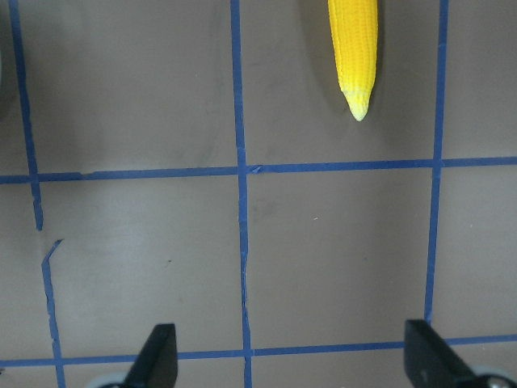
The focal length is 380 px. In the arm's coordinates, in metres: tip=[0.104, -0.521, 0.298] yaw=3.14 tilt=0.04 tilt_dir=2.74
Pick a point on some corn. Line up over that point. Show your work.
Corn: pixel (354, 26)
Going straight down, the gripper lands at: (262, 213)
Error right in the picture: about 0.095 m
Error up in the picture: about 0.197 m
Picture right, in the arm's axes = (cos(yaw), sin(yaw)) = (cos(3.14), sin(3.14)) = (-1.000, 0.002)
Picture up, in the arm's axes = (-sin(yaw), cos(yaw)) = (-0.002, -1.000)
Move = error right * picture right + error up * picture up = 0.095 * (-1.000, 0.002) + 0.197 * (-0.002, -1.000) = (-0.095, -0.197) m
Target = tip + move = (0.104, -0.521) + (-0.095, -0.197) = (0.009, -0.718) m
Length of the move = sqrt((-0.095)^2 + (-0.197)^2) = 0.219 m
Already lined up (within 0.02 m)? 0.219 >= 0.02, so no
